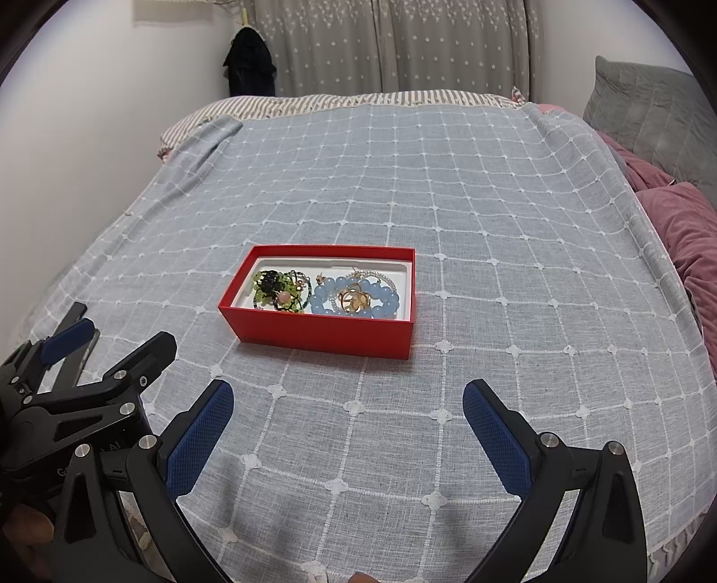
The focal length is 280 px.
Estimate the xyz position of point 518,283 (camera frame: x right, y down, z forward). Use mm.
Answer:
(207, -23, 294)

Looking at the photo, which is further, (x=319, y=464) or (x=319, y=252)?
(x=319, y=252)

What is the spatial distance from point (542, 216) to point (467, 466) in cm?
44.5

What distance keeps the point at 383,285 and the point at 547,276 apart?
0.230m

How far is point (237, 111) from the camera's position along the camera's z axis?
824 millimetres

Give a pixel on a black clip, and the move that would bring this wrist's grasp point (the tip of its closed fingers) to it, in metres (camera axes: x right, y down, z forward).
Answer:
[275,287], offset (-0.076, -0.051, 0.139)

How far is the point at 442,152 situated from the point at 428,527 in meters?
0.731

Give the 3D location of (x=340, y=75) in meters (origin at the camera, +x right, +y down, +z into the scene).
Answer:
(-0.089, -1.919, 1.747)

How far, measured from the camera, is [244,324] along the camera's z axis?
0.823 feet

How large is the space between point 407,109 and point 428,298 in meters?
0.732

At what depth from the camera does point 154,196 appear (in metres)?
0.674

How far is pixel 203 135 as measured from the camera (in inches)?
30.07

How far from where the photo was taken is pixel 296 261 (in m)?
0.294

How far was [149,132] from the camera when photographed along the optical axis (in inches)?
49.02

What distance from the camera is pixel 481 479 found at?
0.510ft

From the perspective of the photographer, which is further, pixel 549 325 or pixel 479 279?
pixel 479 279

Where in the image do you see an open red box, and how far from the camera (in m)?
(323, 334), 0.238 m

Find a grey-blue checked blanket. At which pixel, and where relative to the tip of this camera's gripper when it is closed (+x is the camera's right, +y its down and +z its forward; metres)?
[493,224], offset (0.230, -0.163, 0.263)

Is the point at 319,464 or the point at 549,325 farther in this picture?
the point at 549,325

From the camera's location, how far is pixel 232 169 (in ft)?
2.407

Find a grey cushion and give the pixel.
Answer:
(649, 107)
